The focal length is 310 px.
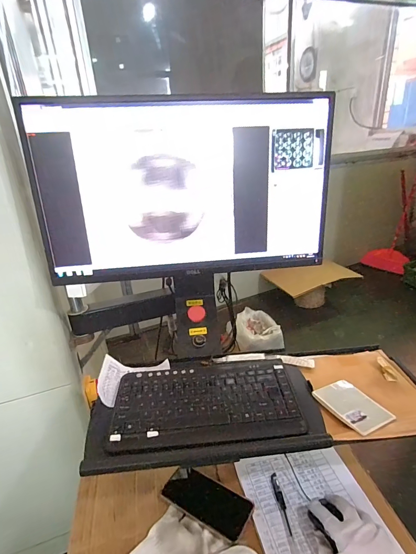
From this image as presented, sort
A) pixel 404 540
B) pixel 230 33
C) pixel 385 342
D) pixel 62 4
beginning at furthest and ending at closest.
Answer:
pixel 230 33 → pixel 385 342 → pixel 62 4 → pixel 404 540

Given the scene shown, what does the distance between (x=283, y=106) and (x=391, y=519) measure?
0.735 metres

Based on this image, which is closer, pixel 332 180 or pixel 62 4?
pixel 62 4

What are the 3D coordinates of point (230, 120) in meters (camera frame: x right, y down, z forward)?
(0.040, -0.275, 0.549)

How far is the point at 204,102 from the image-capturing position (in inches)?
21.52

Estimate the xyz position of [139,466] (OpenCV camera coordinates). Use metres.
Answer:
(-0.102, 0.281, 0.463)

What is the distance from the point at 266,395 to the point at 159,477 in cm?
30.2

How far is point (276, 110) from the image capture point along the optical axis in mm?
549

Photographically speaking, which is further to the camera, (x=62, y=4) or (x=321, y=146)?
(x=62, y=4)

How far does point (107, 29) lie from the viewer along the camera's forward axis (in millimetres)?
2208

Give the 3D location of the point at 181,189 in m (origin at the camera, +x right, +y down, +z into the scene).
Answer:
(-0.050, -0.163, 0.580)

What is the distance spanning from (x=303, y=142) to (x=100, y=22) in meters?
2.368

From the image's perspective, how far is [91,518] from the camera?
0.572 meters

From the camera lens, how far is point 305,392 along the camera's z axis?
0.559 meters

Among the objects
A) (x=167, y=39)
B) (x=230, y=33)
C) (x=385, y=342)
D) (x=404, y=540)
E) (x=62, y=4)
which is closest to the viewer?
(x=404, y=540)

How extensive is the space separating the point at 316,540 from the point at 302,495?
0.073 m

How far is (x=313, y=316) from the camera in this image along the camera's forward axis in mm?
2124

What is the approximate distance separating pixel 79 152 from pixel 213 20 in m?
2.120

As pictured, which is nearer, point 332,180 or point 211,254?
point 211,254

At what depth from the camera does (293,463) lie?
0.629m

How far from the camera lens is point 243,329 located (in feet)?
6.213

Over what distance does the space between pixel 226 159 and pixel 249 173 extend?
0.052m

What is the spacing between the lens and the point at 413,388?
0.568 m
